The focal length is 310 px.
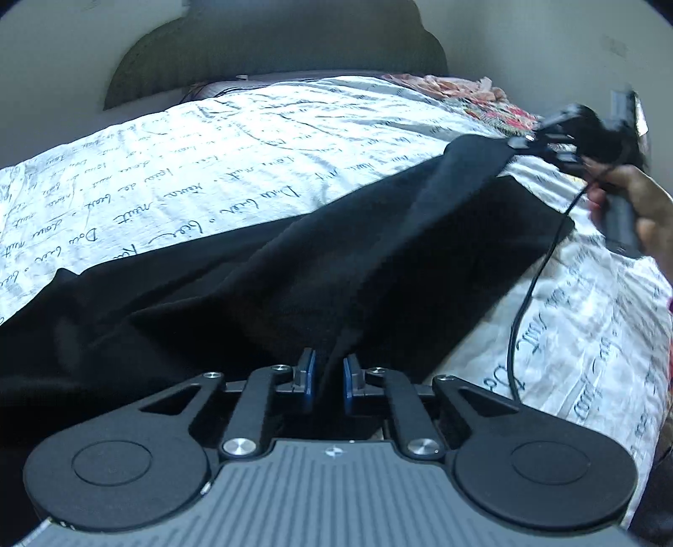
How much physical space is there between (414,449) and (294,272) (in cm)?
15.6

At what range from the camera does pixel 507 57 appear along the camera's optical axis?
1470mm

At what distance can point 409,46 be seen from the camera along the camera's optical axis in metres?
1.500

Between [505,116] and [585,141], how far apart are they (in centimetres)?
93.4

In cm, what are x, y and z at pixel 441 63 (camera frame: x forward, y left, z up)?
(173.1, -76.7, 155.4)

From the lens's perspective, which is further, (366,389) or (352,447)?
(366,389)

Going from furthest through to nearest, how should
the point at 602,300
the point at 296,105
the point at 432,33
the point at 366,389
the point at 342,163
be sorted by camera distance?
1. the point at 432,33
2. the point at 296,105
3. the point at 342,163
4. the point at 602,300
5. the point at 366,389

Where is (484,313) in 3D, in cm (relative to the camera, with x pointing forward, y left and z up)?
(21.2, -11.2, -2.3)

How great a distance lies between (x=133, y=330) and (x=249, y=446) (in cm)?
14.9

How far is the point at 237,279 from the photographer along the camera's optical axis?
0.191m

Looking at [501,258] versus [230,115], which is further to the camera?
[230,115]

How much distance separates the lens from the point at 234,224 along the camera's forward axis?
10.67 inches

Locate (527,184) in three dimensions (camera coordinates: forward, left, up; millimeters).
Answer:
(400, -298, 151)

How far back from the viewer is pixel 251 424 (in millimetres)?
69

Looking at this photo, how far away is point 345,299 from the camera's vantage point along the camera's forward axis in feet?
0.622

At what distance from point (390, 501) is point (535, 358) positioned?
0.195 m

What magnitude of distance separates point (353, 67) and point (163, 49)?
98.7 cm

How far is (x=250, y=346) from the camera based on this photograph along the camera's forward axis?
170 mm

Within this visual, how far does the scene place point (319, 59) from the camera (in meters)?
1.292

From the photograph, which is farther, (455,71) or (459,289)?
(455,71)

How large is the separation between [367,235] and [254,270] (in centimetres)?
8.6

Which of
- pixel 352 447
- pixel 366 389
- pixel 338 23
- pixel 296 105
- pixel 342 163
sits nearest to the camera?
pixel 352 447

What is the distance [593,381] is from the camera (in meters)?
0.167
